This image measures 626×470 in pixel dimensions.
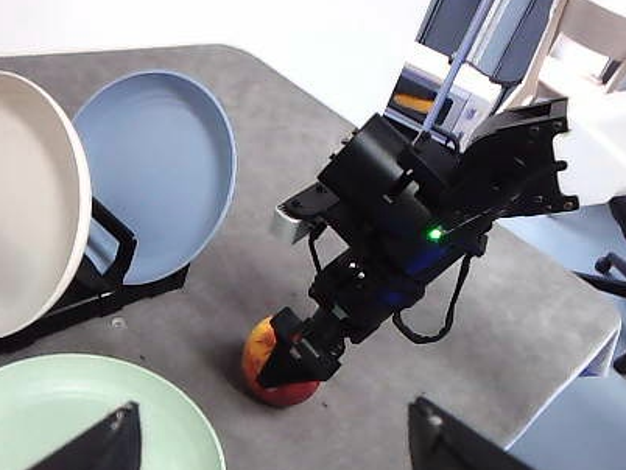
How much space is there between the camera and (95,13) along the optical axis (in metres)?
0.993

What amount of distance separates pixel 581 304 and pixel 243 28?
0.696 metres

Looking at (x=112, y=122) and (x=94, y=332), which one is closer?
(x=94, y=332)

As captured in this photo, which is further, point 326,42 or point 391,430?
point 326,42

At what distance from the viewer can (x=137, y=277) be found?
24.09 inches

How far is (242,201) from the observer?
836 mm

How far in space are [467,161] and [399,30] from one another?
1.139m

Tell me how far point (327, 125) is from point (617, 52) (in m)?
1.647

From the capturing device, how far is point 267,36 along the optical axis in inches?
49.51

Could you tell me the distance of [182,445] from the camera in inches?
20.50

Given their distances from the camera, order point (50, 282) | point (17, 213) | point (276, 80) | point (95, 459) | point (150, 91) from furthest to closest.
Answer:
point (276, 80) → point (150, 91) → point (17, 213) → point (50, 282) → point (95, 459)

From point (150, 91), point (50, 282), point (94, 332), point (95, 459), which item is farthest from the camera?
point (150, 91)

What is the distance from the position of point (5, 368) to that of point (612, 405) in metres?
1.783

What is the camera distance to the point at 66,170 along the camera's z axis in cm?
49.9

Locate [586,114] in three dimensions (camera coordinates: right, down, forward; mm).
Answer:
(154, -68, 415)

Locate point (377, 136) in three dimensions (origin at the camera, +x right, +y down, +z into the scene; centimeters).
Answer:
(4.1, -6.3, 46.1)

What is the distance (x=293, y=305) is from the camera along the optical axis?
2.334 feet

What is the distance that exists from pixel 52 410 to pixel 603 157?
411 mm

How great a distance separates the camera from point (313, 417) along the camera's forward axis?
1.974 feet

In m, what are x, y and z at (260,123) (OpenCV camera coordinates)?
(-0.075, -0.158, 1.016)

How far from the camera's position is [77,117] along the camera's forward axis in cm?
65.7

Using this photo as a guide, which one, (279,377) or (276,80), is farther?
(276,80)

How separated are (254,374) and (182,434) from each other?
8.2 cm
